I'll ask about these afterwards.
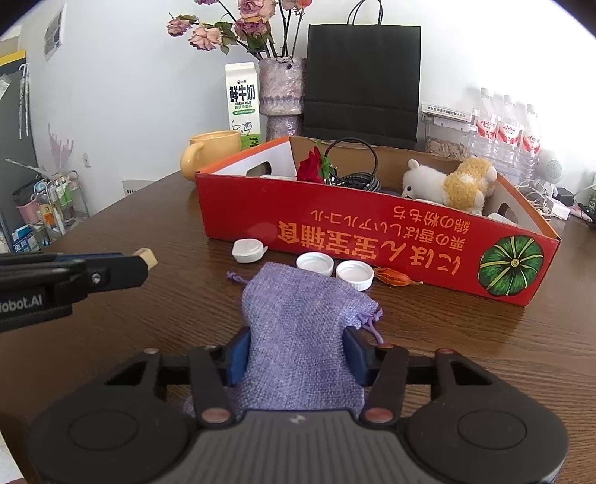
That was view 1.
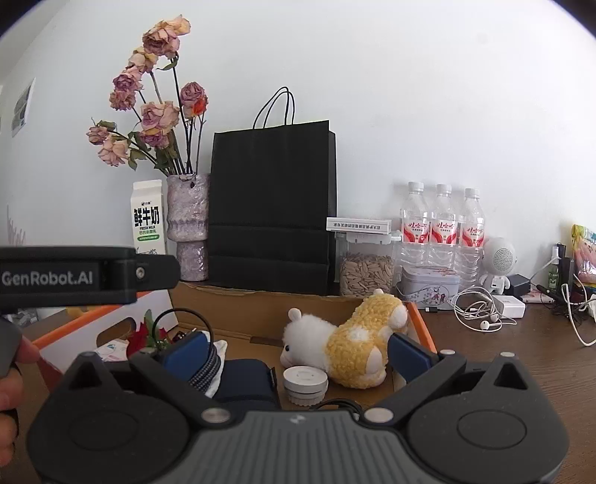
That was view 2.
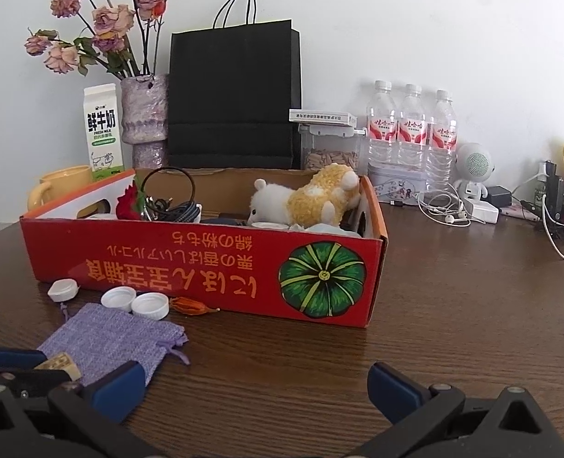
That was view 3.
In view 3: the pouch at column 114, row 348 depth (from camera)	19.7cm.
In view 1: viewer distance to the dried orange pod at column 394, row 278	20.8cm.
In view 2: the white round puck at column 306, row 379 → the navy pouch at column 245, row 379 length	5.3cm.
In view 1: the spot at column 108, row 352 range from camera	15.5cm.
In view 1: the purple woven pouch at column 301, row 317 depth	14.8cm.
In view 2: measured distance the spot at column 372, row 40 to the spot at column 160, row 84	59.8cm.
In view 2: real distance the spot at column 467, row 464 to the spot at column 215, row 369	19.6cm.
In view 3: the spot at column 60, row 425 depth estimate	6.2cm.
